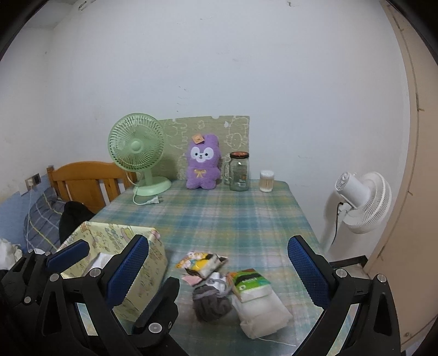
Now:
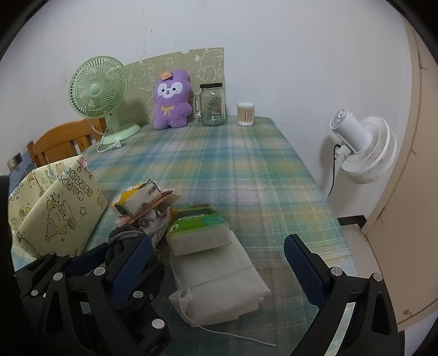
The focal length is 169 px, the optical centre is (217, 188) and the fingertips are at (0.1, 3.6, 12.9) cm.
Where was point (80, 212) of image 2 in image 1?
[156, 272]
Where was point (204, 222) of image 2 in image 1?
[259, 283]
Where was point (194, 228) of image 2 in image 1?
[255, 287]
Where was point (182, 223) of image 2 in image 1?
[247, 284]
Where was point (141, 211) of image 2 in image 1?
[209, 274]
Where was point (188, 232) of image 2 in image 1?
[251, 289]
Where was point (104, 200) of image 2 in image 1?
[166, 260]
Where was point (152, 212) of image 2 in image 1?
[216, 274]
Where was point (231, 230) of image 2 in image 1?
[271, 286]
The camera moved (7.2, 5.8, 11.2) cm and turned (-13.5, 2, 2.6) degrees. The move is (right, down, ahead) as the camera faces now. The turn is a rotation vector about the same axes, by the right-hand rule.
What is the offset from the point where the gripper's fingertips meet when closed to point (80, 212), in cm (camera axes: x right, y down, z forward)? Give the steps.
In image 1: (156, 272)
Lens distortion: too large to triangulate
Depth by eye ≈ 17.0 cm
Right of the camera ≈ -18.5 cm
Down from the camera ≈ 3.2 cm
From the fingertips = (right, down, depth) - fingertips = (-18.5, 3.2, 17.0) - (0.1, 3.6, 12.9) = (-18.6, -0.4, 4.1) cm
Would the fingertips close on that exact spot? no
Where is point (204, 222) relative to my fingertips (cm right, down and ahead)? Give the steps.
In image 1: (259, 283)
Lens distortion: too large to triangulate
Depth by eye ≈ 14.1 cm
Right of the camera = (x - centre x) * depth / focal length = (204 - 217) * 14.1 / 169 = -1.1 cm
Down from the camera = (y - centre y) * depth / focal length = (222 - 188) * 14.1 / 169 = 2.8 cm
From the fingertips = (right, down, depth) - fingertips = (-1.1, 2.8, 14.1) - (0.1, 3.6, 12.9) = (-1.2, -0.8, 1.2) cm
Would the fingertips close on that exact spot? maybe
